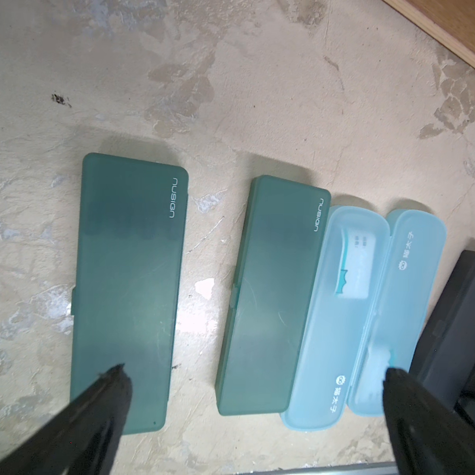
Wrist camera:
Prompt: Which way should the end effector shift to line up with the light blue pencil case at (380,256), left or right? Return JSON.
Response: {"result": "right"}

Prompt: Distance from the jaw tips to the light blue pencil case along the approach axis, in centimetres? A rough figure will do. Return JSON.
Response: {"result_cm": 16}

